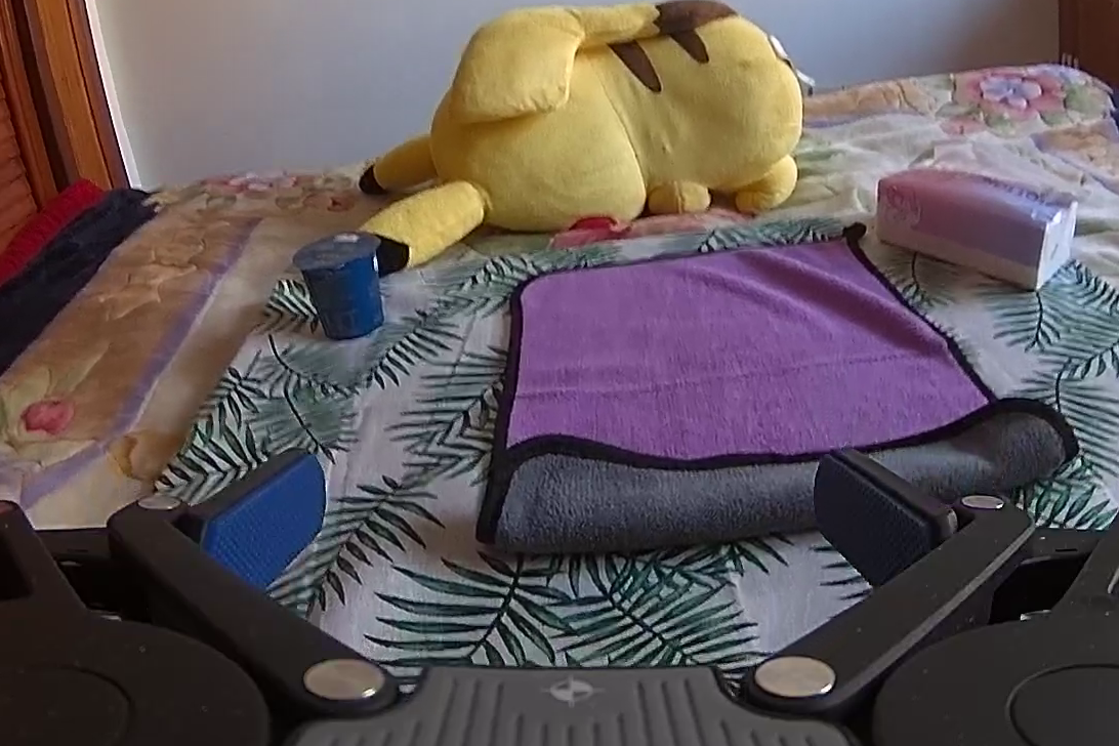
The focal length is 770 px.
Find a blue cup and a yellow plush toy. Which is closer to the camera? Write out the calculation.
Blue cup: pixel (337, 268), depth ~ 53.7 cm
Yellow plush toy: pixel (621, 112), depth ~ 74.2 cm
Comparison: 53.7 < 74.2
Closer: blue cup
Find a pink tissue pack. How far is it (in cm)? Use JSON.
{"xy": [997, 228], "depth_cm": 51.3}
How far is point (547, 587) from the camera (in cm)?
32.3
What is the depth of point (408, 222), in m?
0.679
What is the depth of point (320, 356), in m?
0.547
